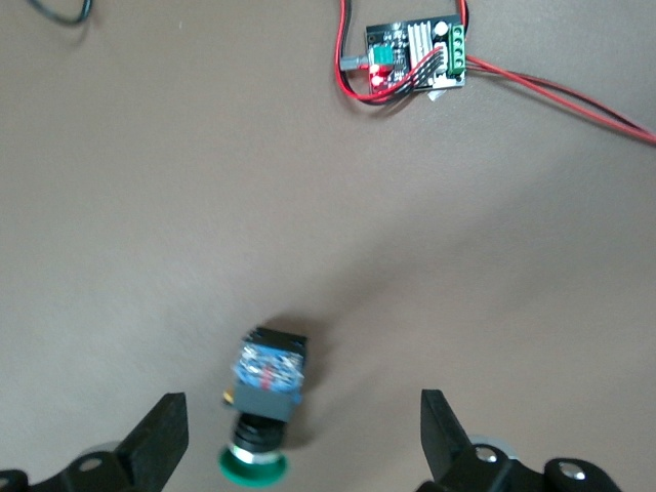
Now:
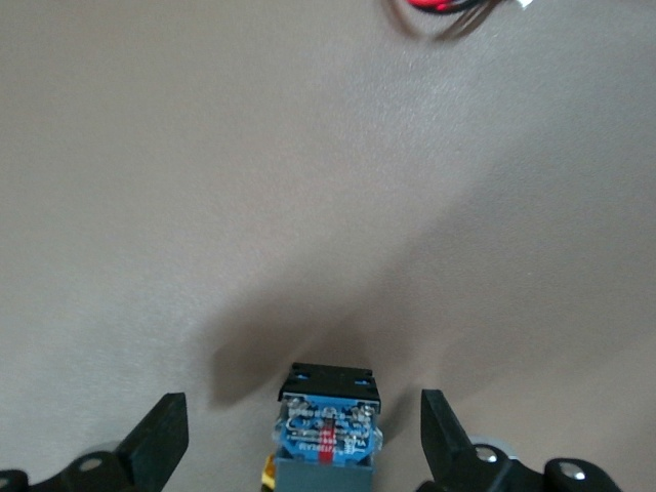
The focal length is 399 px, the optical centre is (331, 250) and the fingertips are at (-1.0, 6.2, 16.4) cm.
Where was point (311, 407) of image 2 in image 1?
[257, 353]
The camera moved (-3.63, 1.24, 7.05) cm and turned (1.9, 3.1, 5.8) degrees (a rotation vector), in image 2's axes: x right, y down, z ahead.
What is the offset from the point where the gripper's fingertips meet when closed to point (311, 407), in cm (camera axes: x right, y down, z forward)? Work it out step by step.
In image 1: (257, 353)
Lens distortion: small
Without the rotation = (257, 353) rotated by (-1.9, -3.1, -5.8) degrees = (245, 377)
Parallax in x = 245 - 311 = -66 px
Pixels from centre = 245 - 331 = -86 px
Depth = (focal length · move right - pixels from centre · move ahead) / parallax = (399 · (-3.63) - (-86) · 7.05) / (-66) = (-1448.37 - (-606.3)) / (-66) = -842.07 / (-66) = 12.8 cm
Right of the camera = (x - centre x) · depth / focal length = (311 - 331) · 12.8 / 399 = -0.6 cm
Down from the camera = (y - centre y) · depth / focal length = (407 - 250) · 12.8 / 399 = 5.0 cm
From the fingertips = (right, down, depth) - fingertips = (-0.6, 5.0, 12.8) - (-1.0, 6.2, 16.4) = (0.4, -1.2, -3.6) cm
Would the fingertips close on that exact spot? maybe
